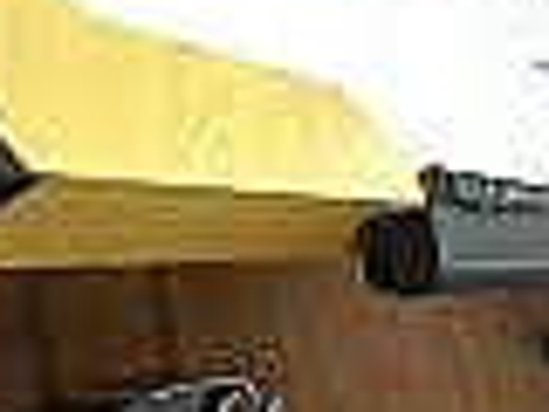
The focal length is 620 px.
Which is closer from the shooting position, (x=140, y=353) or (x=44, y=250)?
(x=44, y=250)

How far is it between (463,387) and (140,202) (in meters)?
1.625

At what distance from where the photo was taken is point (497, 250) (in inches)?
15.36

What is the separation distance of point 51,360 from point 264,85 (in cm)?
83.3

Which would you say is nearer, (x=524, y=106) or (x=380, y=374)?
(x=524, y=106)

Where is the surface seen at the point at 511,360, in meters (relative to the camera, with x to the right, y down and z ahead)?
(0.740, 0.486, 1.895)

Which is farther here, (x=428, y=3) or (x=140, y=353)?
(x=140, y=353)

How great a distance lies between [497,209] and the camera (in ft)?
1.312

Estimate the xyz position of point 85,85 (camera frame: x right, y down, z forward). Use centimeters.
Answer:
(-6.4, -4.2, 22.6)

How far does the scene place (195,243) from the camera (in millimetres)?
329

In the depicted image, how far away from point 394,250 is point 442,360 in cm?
140.7

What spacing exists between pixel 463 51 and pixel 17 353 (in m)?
0.783

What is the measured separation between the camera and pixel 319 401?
1.339m

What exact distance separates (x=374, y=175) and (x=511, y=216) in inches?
5.55

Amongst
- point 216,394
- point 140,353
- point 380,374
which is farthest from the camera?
point 380,374

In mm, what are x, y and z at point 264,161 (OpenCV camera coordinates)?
(-4, -20, 275)

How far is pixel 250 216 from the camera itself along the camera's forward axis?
30.2cm

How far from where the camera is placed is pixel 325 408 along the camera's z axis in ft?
4.414

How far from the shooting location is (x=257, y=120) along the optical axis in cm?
28.0

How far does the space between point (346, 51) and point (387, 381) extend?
4.108 feet

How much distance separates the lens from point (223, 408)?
839mm

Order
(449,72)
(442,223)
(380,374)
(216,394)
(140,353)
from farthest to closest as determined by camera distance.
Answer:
(380,374), (140,353), (216,394), (449,72), (442,223)

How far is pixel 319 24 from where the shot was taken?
1.194ft
